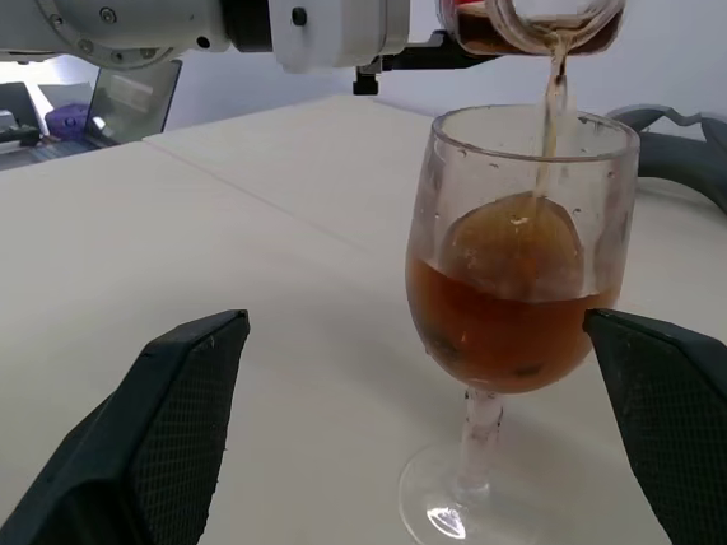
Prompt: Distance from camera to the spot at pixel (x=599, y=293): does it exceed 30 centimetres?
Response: No.

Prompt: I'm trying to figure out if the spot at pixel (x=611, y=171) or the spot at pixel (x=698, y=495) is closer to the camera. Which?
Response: The spot at pixel (x=698, y=495).

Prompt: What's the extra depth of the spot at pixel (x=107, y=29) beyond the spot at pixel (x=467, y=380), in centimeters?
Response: About 3.8 centimetres.

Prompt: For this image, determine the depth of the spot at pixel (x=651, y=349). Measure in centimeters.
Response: About 8.0 centimetres.

